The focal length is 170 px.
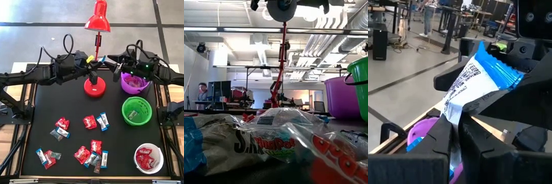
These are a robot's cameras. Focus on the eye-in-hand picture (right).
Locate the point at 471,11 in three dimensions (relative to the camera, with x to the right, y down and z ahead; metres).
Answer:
(0.335, -2.446, 5.102)

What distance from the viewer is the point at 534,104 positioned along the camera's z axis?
13.1 centimetres

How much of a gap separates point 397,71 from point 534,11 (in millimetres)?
2994

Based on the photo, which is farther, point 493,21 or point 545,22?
point 493,21

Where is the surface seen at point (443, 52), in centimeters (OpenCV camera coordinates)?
(-45.7, -106.6, 444.4)

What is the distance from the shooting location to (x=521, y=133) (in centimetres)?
55.0

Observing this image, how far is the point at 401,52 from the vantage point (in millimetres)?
3726

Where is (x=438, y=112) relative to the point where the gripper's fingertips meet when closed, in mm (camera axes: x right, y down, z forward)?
(-93, 71, 610)

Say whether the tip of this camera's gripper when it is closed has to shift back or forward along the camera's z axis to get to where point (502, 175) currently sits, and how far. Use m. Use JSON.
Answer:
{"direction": "back", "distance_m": 0.056}

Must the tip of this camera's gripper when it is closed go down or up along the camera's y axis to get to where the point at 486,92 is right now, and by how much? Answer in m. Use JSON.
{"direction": "up", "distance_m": 0.020}

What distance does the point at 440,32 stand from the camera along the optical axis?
5.553 metres

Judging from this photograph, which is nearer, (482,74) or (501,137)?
(482,74)

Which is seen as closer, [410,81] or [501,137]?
[501,137]

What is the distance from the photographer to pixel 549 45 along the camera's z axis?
16.2 cm

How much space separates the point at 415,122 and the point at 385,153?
173 millimetres

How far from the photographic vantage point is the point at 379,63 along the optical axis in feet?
9.686

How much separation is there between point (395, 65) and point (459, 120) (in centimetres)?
324.1

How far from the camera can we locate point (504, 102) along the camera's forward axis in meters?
0.119

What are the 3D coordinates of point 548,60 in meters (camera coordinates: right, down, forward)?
(0.064, -0.023, 0.130)

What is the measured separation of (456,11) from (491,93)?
5.198m

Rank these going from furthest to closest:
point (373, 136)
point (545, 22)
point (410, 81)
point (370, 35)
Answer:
point (370, 35) → point (410, 81) → point (373, 136) → point (545, 22)

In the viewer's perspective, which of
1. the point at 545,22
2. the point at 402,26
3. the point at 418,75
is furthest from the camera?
the point at 402,26

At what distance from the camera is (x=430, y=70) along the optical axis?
3292 mm

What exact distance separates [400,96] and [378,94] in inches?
11.47

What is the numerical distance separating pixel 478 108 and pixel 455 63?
4004mm

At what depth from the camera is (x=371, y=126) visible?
164.1 centimetres

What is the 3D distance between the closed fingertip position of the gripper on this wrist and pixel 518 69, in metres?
0.097
